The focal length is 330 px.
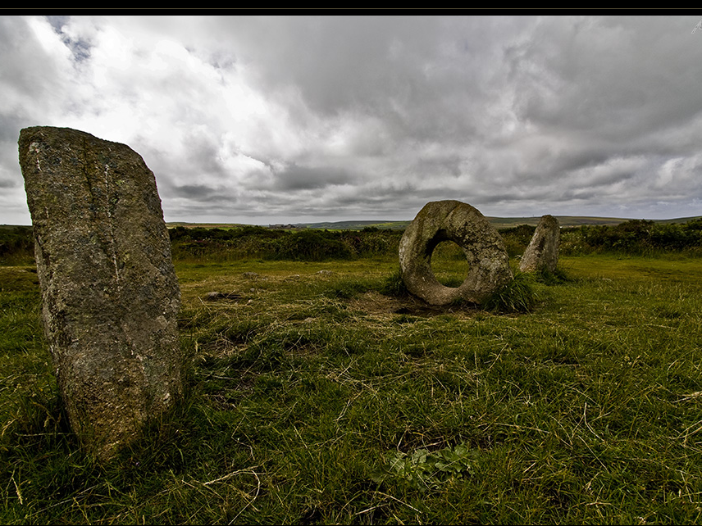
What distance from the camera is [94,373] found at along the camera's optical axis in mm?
2344

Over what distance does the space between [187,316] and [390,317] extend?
11.7 feet

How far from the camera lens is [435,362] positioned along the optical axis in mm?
3875

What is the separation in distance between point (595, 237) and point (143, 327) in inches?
908

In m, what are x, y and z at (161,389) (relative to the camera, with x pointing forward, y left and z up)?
(2.65, 1.53, -1.03)

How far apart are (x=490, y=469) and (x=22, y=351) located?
5381mm

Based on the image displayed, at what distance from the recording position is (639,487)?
205 centimetres

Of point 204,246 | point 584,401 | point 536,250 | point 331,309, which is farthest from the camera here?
point 204,246

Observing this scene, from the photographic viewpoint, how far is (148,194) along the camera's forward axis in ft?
9.26

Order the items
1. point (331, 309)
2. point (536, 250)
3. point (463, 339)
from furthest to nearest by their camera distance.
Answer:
point (536, 250), point (331, 309), point (463, 339)

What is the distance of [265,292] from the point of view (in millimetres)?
7622

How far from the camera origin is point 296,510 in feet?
6.34

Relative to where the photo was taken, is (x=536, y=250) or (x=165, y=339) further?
(x=536, y=250)

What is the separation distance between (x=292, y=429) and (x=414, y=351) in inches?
83.1

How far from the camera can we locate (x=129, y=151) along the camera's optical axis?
2.83 m

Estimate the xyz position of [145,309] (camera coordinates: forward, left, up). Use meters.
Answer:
(2.65, 1.65, -0.38)

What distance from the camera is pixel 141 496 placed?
2049 millimetres

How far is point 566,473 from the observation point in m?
2.12

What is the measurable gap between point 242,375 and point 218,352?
2.73 ft

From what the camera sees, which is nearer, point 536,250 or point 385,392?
point 385,392

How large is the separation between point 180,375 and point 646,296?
9368 mm

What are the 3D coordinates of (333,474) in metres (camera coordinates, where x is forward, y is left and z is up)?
(2.14, 0.12, -1.39)

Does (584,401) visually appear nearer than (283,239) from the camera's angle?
Yes
